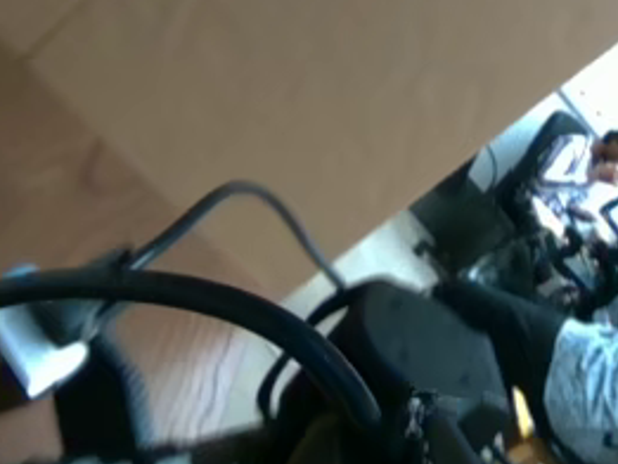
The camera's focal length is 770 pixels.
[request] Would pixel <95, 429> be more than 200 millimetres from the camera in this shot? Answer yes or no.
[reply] yes
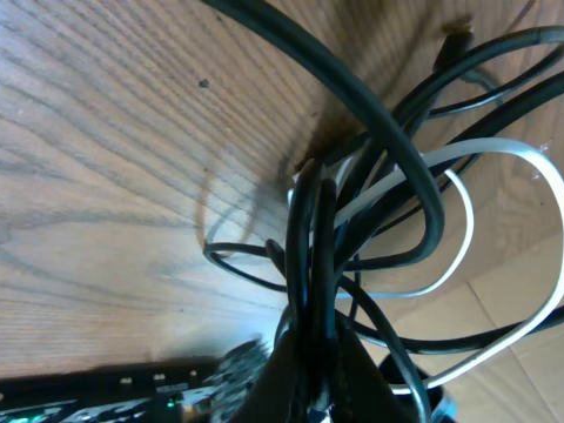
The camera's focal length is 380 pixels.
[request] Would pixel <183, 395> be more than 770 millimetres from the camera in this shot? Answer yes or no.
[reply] no
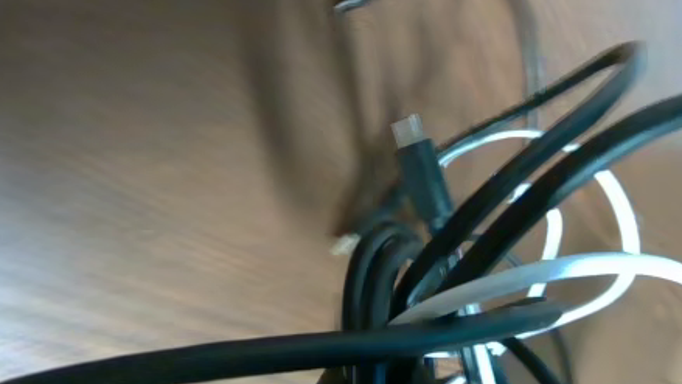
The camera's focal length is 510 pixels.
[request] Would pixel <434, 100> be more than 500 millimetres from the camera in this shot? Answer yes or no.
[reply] no
